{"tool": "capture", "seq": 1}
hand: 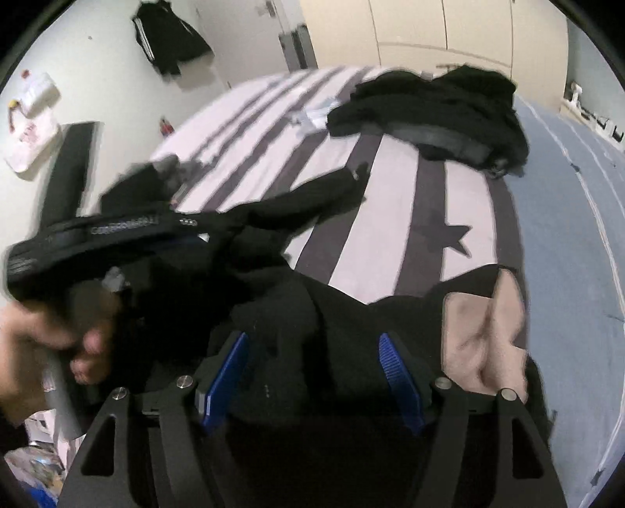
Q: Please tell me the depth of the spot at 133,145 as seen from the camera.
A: about 136.4 centimetres
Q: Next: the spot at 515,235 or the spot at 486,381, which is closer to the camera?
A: the spot at 486,381
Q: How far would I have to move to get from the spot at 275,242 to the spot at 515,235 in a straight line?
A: about 28.3 centimetres
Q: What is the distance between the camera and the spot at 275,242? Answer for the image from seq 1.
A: about 25.6 centimetres
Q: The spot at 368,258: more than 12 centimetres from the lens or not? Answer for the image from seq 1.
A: yep
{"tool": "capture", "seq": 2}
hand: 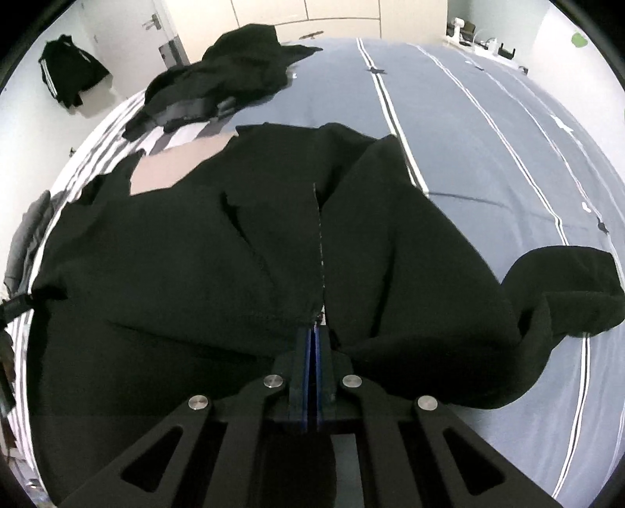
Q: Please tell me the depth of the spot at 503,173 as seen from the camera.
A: about 19.2 centimetres
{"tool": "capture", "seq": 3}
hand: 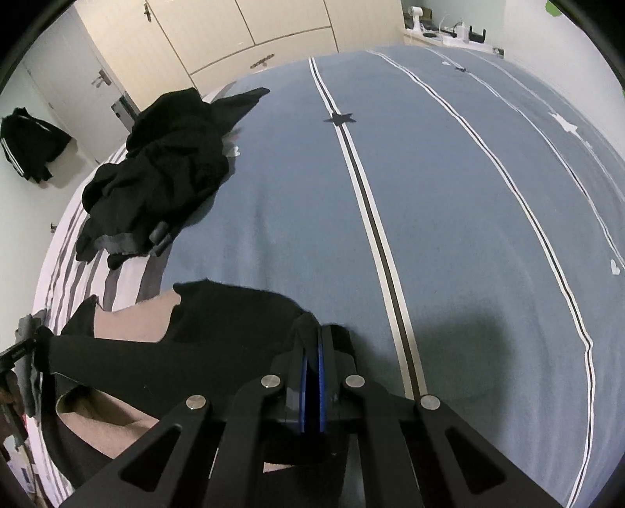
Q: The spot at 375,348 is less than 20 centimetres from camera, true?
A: yep
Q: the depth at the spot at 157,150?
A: about 24.5 centimetres
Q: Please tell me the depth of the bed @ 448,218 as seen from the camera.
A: about 18.7 centimetres
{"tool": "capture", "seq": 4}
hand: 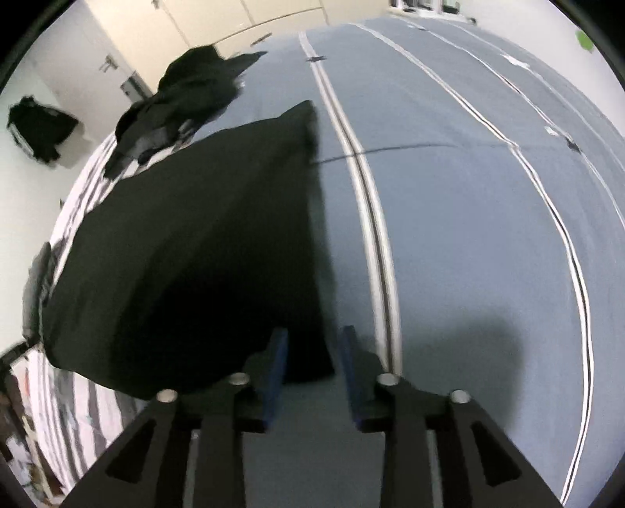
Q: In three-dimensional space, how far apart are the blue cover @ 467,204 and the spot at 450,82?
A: about 25.0 centimetres
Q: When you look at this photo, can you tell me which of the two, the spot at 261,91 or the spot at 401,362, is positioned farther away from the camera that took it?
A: the spot at 261,91
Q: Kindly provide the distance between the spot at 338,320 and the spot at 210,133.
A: about 33.6 centimetres
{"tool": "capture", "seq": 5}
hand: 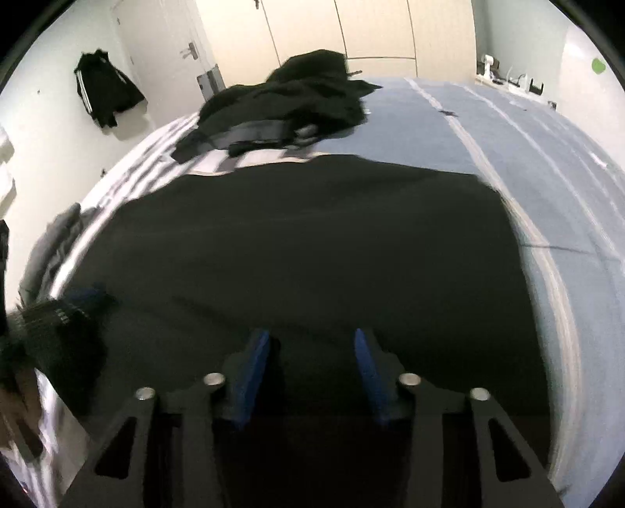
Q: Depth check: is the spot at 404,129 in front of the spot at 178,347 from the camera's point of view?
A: nope
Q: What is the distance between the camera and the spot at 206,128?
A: about 35.6 centimetres
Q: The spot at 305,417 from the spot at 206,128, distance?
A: about 45.9 centimetres
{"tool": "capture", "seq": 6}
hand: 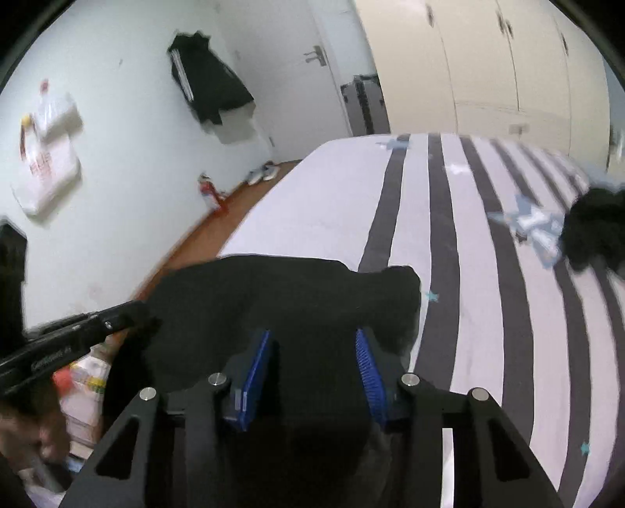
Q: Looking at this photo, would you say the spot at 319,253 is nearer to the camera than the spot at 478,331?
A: nope
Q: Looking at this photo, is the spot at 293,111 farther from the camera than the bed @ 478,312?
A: yep
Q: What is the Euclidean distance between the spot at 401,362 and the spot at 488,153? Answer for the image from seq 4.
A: about 21.5 centimetres
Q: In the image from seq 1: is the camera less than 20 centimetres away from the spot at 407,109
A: nope
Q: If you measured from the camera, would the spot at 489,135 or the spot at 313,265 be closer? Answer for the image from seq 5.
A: the spot at 313,265
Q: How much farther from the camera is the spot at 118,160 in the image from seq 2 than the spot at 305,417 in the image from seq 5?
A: 23.6 centimetres
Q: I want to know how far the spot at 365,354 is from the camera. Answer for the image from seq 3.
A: about 15.7 centimetres
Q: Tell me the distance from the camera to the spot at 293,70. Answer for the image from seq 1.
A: about 128.2 centimetres
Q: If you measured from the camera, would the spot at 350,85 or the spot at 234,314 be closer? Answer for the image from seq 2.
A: the spot at 234,314
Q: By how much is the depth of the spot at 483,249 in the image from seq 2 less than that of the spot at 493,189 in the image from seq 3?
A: 3.1 centimetres
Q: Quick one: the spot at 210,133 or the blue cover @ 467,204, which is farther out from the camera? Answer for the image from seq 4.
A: the spot at 210,133
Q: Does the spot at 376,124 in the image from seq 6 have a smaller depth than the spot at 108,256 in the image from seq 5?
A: nope
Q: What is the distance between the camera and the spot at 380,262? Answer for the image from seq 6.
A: about 32.9 centimetres
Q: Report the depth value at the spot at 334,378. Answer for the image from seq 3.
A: about 8.1 centimetres
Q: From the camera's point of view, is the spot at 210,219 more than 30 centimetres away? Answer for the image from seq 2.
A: nope
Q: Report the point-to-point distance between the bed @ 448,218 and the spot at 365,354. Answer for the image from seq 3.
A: about 13.8 centimetres
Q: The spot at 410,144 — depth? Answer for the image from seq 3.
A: about 24.0 centimetres
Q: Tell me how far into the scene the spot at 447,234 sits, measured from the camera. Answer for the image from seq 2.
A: about 12.8 centimetres
